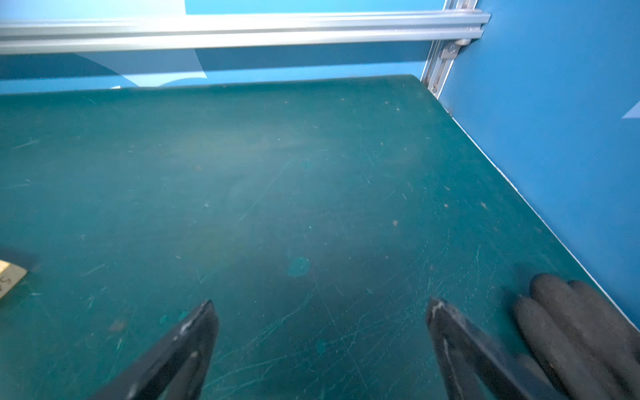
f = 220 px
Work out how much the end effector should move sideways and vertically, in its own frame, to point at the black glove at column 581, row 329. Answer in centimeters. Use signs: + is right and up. (16.3, -4.8)
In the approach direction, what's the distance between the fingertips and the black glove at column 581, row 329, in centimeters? 3.2
